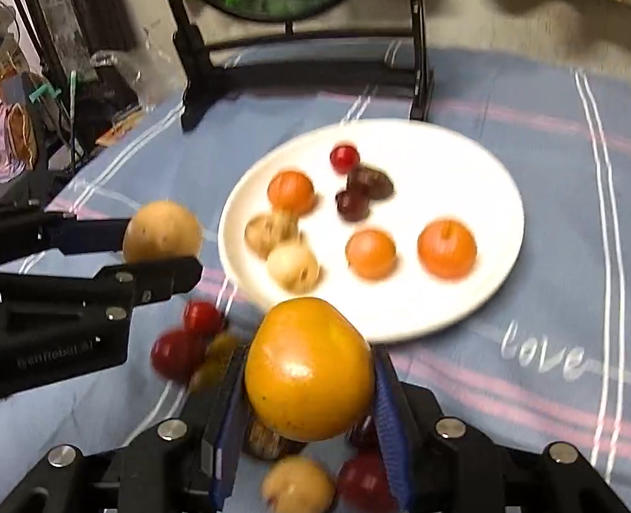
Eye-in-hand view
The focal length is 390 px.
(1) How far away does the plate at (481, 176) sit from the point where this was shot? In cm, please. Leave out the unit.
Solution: 32.2
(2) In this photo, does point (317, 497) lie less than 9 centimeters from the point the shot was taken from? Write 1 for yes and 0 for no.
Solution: 0
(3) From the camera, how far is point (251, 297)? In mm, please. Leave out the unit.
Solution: 268
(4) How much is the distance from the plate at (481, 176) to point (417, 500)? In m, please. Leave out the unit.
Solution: 0.314
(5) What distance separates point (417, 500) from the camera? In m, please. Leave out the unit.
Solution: 0.063
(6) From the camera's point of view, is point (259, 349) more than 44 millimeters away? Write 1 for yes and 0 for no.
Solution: 1
